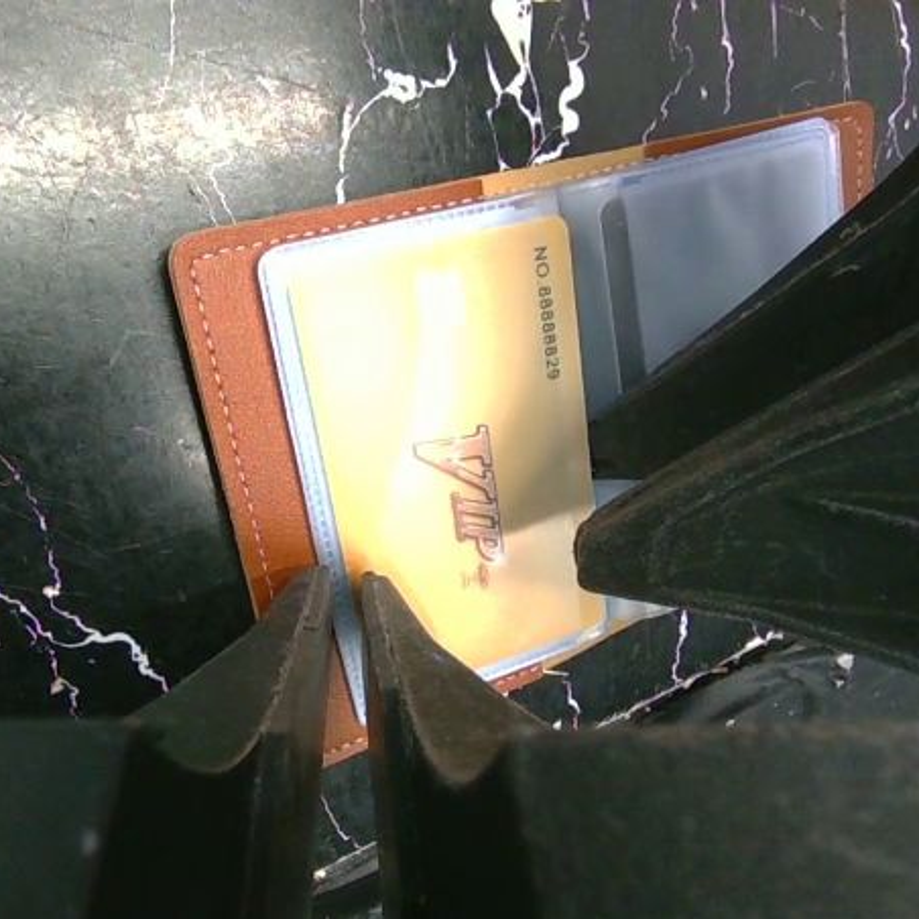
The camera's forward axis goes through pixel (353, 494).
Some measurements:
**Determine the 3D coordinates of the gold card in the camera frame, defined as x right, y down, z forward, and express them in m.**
(0.015, -0.027, 0.144)

